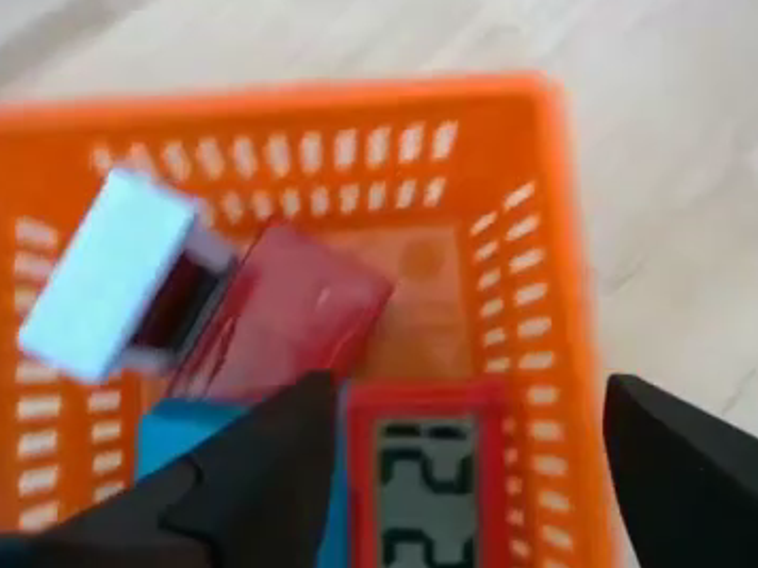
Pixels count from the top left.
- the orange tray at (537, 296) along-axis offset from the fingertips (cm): 4
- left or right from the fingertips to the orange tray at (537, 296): right
